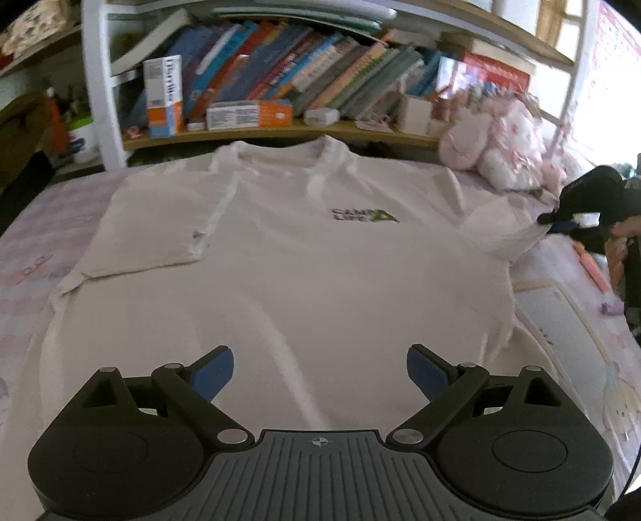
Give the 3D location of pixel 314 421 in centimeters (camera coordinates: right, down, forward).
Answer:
(-0.4, 9.0, 17.1)

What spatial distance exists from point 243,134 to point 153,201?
0.204 metres

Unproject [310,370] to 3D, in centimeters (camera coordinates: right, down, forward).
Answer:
(-0.8, 6.5, 19.8)

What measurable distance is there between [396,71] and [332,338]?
0.510 metres

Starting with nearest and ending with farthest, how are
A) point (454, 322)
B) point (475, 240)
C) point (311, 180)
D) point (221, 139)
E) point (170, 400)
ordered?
point (170, 400)
point (454, 322)
point (475, 240)
point (311, 180)
point (221, 139)

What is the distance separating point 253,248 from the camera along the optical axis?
283 millimetres

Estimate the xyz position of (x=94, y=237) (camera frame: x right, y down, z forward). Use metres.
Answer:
(-0.260, -0.044, 0.269)

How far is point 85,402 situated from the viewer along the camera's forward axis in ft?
0.199

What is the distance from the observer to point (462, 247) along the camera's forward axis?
30.7 cm

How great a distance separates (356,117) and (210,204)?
35.2 centimetres

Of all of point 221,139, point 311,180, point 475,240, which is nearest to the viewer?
point 475,240

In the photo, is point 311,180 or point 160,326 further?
point 311,180

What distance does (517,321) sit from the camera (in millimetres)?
233

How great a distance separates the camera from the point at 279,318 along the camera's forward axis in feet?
0.748

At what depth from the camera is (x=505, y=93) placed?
46.3 cm

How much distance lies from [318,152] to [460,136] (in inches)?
10.49

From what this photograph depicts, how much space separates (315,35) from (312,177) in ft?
0.921

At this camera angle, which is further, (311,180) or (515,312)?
(311,180)

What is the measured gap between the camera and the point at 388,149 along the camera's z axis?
549 millimetres

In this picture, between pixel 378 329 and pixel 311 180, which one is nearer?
pixel 378 329

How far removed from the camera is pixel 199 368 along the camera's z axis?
0.095m

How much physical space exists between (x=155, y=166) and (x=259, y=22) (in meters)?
0.307

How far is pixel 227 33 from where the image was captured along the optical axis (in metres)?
0.367
